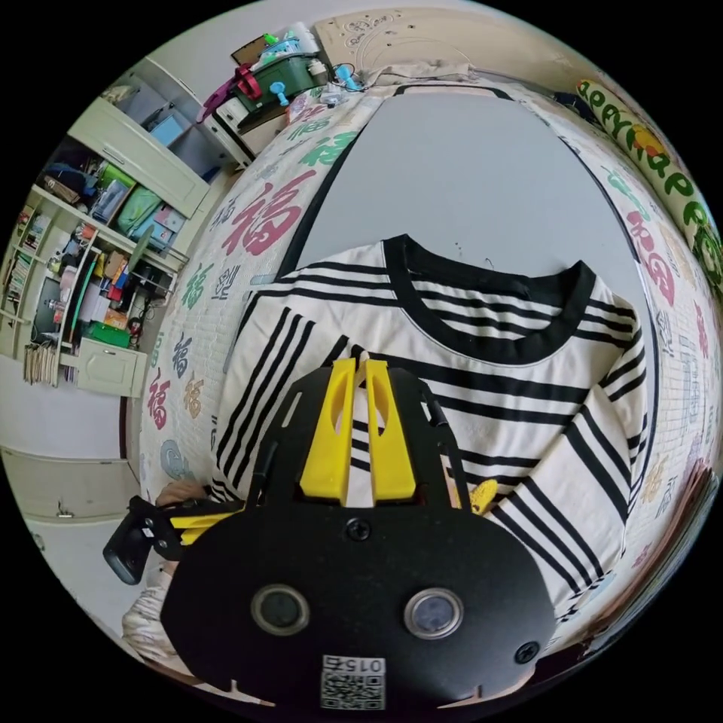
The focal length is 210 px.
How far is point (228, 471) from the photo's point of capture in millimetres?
277

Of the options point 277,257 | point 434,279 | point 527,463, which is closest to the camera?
point 527,463

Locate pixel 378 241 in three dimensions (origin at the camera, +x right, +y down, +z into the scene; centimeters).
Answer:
(2.8, -16.9, 26.5)

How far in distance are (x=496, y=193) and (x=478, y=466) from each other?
0.378 metres

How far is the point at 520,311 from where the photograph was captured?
7.34 inches

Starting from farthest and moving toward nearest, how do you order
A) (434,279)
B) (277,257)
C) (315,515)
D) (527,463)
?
(277,257), (434,279), (527,463), (315,515)

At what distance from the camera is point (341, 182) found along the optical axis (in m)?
0.325

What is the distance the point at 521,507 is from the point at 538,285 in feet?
0.799

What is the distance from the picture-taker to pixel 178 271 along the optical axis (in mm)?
1717

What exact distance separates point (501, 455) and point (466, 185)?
1.243 feet

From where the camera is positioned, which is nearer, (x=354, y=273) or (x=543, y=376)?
(x=543, y=376)

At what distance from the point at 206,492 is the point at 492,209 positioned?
2.246 ft

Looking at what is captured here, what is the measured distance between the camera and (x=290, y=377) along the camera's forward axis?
10.10 inches

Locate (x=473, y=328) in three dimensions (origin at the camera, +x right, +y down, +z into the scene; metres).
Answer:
(0.121, -0.037, 0.202)

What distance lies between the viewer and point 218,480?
29.1cm

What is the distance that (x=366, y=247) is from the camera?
253mm

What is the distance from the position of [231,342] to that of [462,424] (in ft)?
1.236

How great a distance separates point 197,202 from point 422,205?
2.939 meters

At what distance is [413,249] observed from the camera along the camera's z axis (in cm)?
23.6

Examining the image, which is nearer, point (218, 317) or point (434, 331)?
point (434, 331)

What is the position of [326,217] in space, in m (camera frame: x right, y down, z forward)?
(-0.054, -0.250, 0.311)

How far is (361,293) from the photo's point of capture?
0.828 ft

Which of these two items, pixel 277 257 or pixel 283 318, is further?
pixel 277 257
